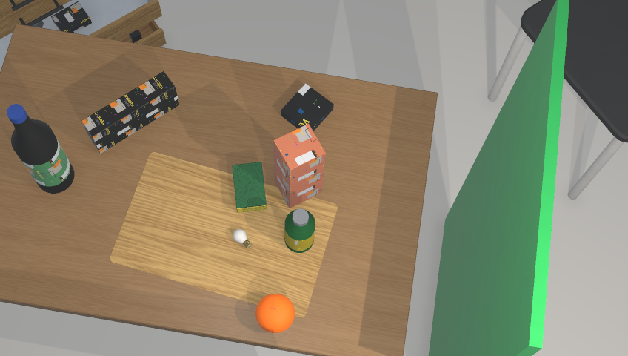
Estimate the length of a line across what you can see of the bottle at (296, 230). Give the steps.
Physical span ~ 5.5 cm
Edge pixels: (284, 230), (314, 230)
Span in pixels = 314 - 284 = 30 px
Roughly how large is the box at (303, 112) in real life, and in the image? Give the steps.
Physical span ~ 8.5 cm
Edge pixels: (293, 124), (320, 94)
Span in pixels = sqrt((320 - 293)**2 + (124 - 94)**2) = 40 px
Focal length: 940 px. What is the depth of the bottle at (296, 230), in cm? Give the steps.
Distance from the camera = focal length * physical span / span in pixels = 940 * 5.5 / 30 = 172.3 cm
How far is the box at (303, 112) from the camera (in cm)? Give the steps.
Distance from the camera = focal length * physical span / span in pixels = 940 * 8.5 / 40 = 199.8 cm
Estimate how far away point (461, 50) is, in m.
2.92
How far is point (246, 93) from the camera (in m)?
1.96
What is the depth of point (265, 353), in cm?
256.2
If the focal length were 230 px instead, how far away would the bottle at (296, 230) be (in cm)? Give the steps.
Distance from the camera = focal length * physical span / span in pixels = 230 * 5.5 / 30 = 42.2 cm
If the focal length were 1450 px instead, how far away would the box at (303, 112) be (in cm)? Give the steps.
Distance from the camera = focal length * physical span / span in pixels = 1450 * 8.5 / 40 = 308.1 cm
